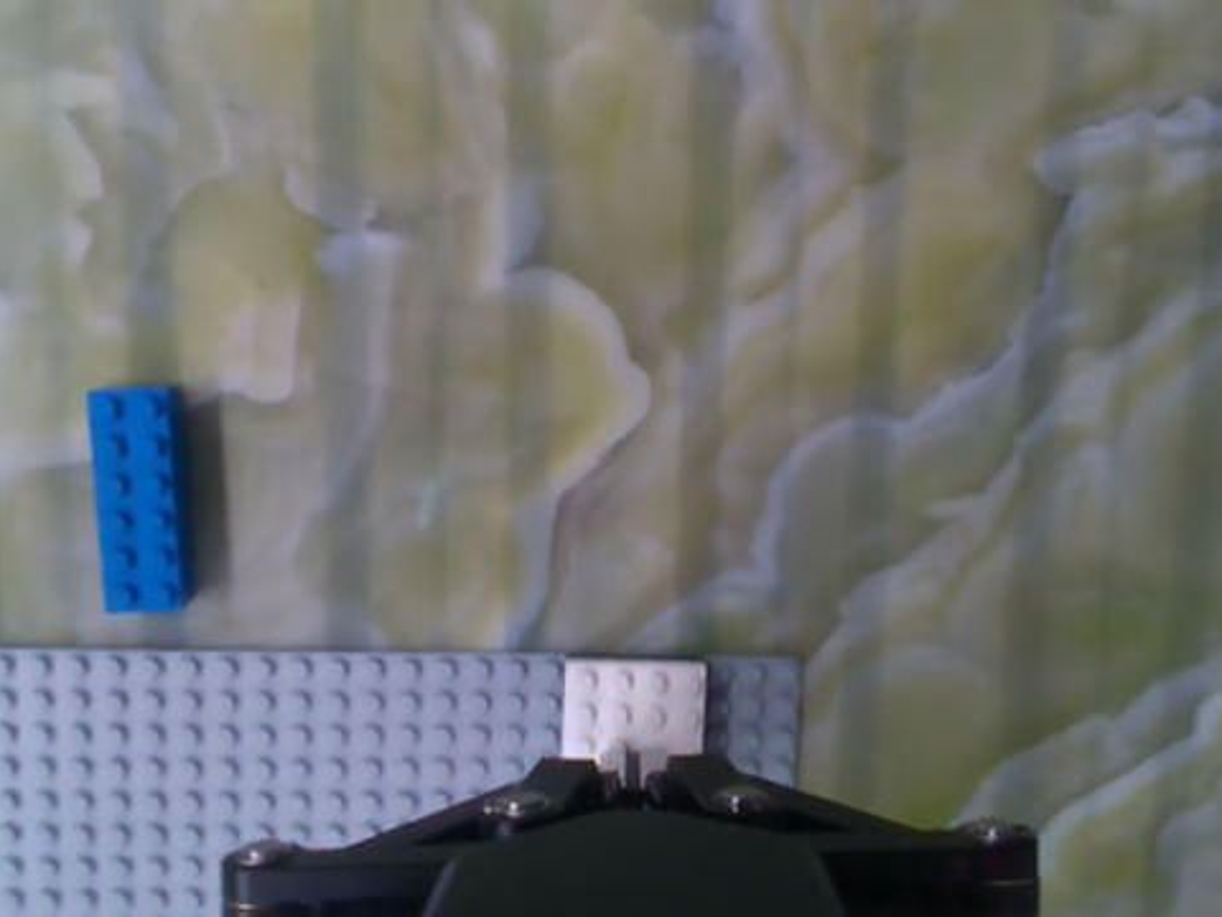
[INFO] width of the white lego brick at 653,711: 22 mm.
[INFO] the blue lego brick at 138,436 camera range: 239 mm.
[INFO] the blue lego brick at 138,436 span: 47 mm.
